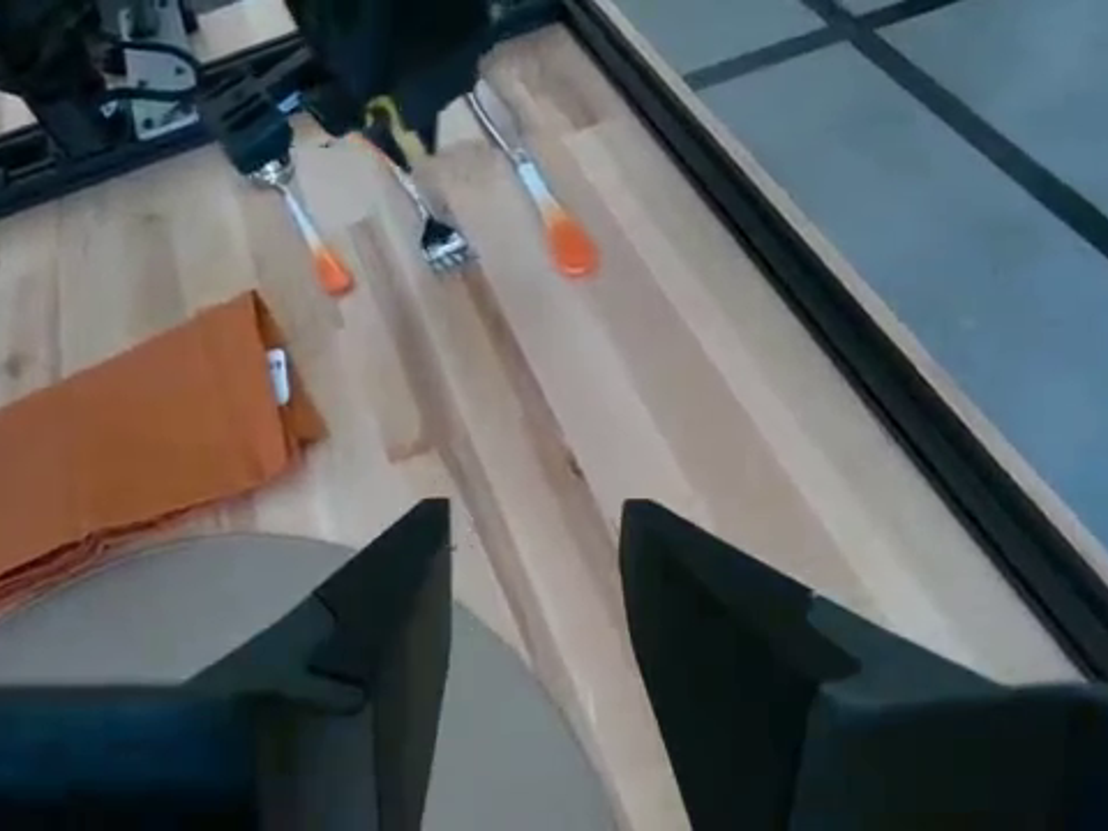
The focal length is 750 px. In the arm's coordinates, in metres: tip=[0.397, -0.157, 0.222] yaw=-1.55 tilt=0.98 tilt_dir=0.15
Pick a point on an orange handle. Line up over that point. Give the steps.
Orange handle: at (338, 280)
Spot straight below the gripper: (599, 784)
Error right in the image ≈ -0.133 m
Error up in the image ≈ 0.283 m
Image right, in the arm's axes = (cos(yaw), sin(yaw)) = (cos(-1.55), sin(-1.55)) = (0.021, -1.000)
Image up, in the arm's axes = (-sin(yaw), cos(yaw)) = (1.000, 0.021)
Move = error right × image right + error up × image up = -0.133 × (0.021, -1.000) + 0.283 × (1.000, 0.021) = (0.280, 0.139) m
New position = tip + move = (0.397, -0.157) + (0.280, 0.139) = (0.677, -0.018) m
Distance to move = √(0.280² + 0.139²) = 0.313 m
Lined up before the move (within 0.02 m)? 0.313 ≥ 0.02, so no
